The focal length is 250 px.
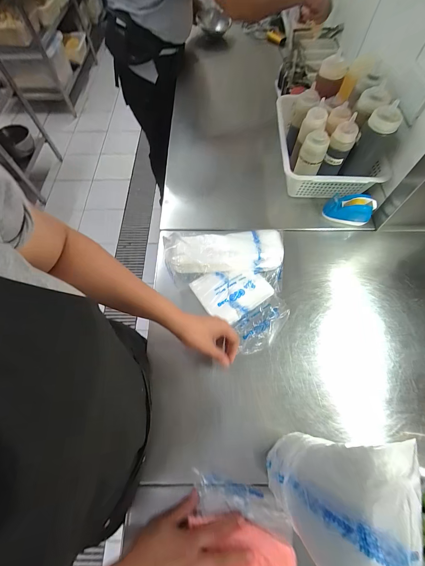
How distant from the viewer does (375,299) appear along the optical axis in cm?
59.0

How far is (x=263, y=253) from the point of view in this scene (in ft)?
2.007

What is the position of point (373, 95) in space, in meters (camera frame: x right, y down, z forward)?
(0.360, -0.420, 0.556)

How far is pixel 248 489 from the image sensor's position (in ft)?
1.403

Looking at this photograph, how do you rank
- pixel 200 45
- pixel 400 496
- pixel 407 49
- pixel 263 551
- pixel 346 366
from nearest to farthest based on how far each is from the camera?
pixel 400 496 < pixel 263 551 < pixel 346 366 < pixel 407 49 < pixel 200 45

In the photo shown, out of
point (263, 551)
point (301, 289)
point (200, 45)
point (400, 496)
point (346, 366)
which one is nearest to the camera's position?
point (400, 496)

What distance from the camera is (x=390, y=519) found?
184 mm

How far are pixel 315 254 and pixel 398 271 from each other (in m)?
0.200

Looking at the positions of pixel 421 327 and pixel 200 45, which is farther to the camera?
pixel 200 45

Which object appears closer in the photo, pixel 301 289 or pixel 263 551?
pixel 263 551

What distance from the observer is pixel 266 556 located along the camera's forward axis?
390 mm

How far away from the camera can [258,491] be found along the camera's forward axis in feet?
1.393

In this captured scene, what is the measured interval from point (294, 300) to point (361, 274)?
0.193m

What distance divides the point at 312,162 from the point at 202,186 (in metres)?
0.420

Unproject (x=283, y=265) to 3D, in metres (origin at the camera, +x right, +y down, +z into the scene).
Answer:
(0.174, -0.043, 0.615)

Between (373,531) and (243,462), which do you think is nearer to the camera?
(373,531)

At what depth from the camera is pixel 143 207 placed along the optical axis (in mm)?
1862

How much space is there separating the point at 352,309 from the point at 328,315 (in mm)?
64

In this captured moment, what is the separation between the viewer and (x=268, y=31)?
1100mm

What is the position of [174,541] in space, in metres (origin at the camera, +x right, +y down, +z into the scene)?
(-0.057, 0.385, 0.371)

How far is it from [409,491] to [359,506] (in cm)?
4.0

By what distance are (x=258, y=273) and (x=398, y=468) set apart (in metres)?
0.447

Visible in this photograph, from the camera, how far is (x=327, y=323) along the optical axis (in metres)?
0.565
